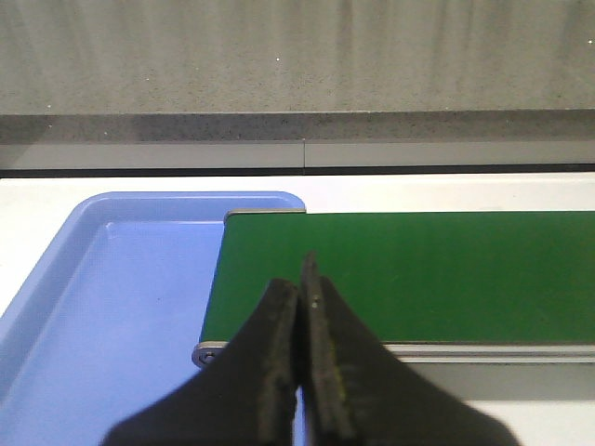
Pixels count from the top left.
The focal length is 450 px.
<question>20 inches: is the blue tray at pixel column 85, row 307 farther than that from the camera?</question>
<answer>no</answer>
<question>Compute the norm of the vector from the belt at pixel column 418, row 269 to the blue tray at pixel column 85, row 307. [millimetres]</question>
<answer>314</answer>
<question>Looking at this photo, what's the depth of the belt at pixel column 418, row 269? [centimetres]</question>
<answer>38</answer>
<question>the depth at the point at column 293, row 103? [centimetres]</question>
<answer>59</answer>
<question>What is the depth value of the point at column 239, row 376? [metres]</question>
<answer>0.07</answer>
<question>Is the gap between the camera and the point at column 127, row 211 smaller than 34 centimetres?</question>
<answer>no</answer>
